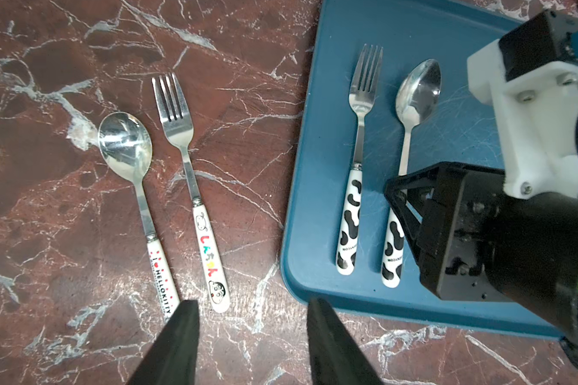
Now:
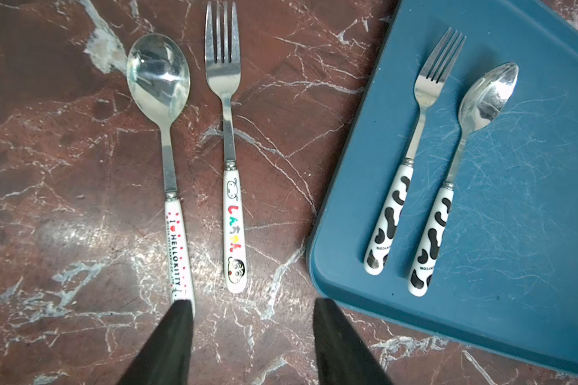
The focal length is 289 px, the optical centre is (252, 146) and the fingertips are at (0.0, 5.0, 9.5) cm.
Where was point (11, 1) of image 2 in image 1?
[8, 114]
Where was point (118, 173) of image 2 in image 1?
[107, 227]
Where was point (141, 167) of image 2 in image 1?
[124, 219]
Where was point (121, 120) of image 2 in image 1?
[103, 184]
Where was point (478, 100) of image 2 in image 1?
[409, 99]
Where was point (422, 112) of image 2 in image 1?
[360, 119]
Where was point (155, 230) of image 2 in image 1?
[144, 269]
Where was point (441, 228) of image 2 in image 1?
[400, 220]
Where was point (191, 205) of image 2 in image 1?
[171, 242]
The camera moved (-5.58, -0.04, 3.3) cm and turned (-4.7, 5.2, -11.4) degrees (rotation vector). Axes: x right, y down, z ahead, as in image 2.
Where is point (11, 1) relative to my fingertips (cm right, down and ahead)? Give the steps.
Same point in image 1: (8, 114)
Lens distortion: small
Corrected for the turn = (8, 114) rotated by (4.7, -5.2, 11.4) degrees = (-31, 30)
Disparity in x = -31 - 11 = -42 px
Pixels from centre = -31 - 252 = -283 px
Depth = (focal length × move right - pixels from centre × move ahead) / disparity = (289 × (-5.58) - (-283) × 3.3) / (-42) = (-1612.62 - (-933.9)) / (-42) = -678.72 / (-42) = 16.2 cm
Right of the camera ≈ -13.6 cm
Down from the camera ≈ -7.6 cm
From the fingertips = (right, down, depth) - fingertips = (-13.6, -7.6, 16.2) - (0.0, 5.0, 9.5) = (-13.6, -12.6, 6.7) cm
Between the fingers? no
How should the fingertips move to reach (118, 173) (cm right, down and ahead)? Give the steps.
Same point in image 1: (107, 227)
Lens distortion: small
Corrected for the turn = (107, 227) rotated by (4.7, -5.2, 11.4) degrees = (64, 172)
Disparity in x = 64 - 118 = -54 px
Pixels from centre = 64 - 252 = -188 px
Depth = (focal length × move right - pixels from centre × move ahead) / disparity = (289 × (-5.58) - (-188) × 3.3) / (-54) = (-1612.62 - (-620.4)) / (-54) = -992.22 / (-54) = 18.4 cm
Right of the camera = (x - centre x) × depth / focal length = (118 - 252) × 18.4 / 289 = -8.5 cm
Down from the camera = (y - centre y) × depth / focal length = (173 - 146) × 18.4 / 289 = 1.7 cm
From the fingertips = (right, down, depth) - fingertips = (-8.5, 1.7, 18.4) - (0.0, 5.0, 9.5) = (-8.5, -3.3, 8.9) cm
Between the fingers? no
